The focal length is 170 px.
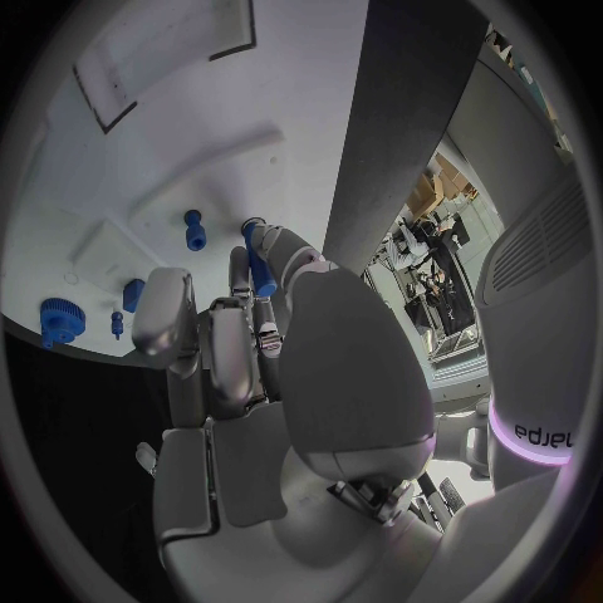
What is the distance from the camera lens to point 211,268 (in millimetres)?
154

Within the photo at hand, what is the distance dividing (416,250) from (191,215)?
2660mm

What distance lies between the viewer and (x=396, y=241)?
7.471 ft

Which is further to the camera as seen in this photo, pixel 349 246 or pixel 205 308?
pixel 349 246

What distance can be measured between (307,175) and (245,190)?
0.050 meters

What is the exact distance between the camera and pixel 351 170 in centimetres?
13.9

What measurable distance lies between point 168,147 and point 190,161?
0.014 meters

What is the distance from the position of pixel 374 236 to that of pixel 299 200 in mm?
202

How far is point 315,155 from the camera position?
10.7cm

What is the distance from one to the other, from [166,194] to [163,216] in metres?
0.015

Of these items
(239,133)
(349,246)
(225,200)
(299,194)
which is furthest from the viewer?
(349,246)

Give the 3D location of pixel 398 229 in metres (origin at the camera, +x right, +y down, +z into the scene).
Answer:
(1.547, -0.882, 2.222)

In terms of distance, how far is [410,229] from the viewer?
7.045 feet

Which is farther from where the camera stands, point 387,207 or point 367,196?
point 387,207

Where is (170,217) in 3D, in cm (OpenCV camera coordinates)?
(-8.6, -4.5, 8.9)

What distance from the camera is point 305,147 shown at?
0.326 ft

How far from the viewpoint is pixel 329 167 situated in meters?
0.122

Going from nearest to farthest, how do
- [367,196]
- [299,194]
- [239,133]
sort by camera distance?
1. [239,133]
2. [299,194]
3. [367,196]

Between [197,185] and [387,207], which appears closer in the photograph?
[197,185]

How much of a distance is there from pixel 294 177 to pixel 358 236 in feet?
0.577

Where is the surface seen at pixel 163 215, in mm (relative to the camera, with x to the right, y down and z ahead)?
(-88, -45, 84)

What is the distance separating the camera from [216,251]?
0.139m

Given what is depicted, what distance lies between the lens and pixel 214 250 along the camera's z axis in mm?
137
